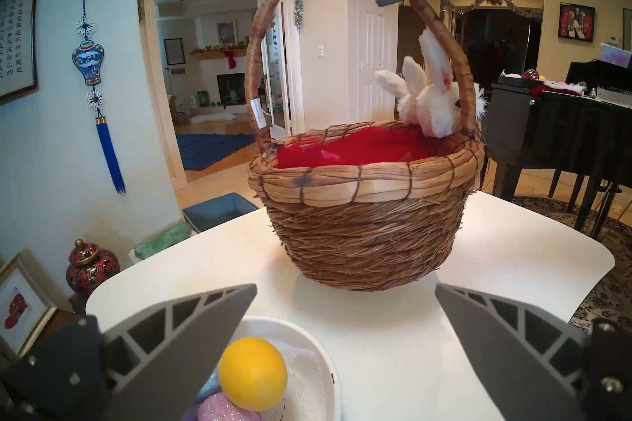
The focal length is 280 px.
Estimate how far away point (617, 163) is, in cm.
86.7
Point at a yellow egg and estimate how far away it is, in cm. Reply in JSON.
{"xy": [253, 371], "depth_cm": 15.0}
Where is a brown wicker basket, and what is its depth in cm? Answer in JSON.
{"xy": [374, 226], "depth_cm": 21.5}
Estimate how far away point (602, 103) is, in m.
0.801
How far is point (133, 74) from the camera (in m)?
1.030
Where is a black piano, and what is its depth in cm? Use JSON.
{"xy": [584, 136], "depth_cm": 92.6}
